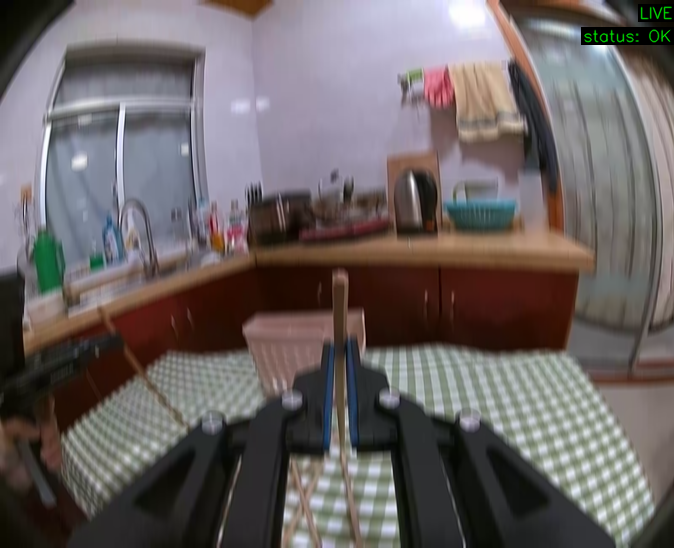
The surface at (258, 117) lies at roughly 153.4 cm from the camera.
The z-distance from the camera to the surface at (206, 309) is 83.7 cm.
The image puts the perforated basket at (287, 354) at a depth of 36.5 cm.
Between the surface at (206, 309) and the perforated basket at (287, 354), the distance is 61.8 cm.
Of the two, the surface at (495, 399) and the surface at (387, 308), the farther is the surface at (387, 308).
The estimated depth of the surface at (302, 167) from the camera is 144.4 cm.
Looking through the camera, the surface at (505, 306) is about 53.5 cm away.
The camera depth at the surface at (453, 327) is 63.3 cm.
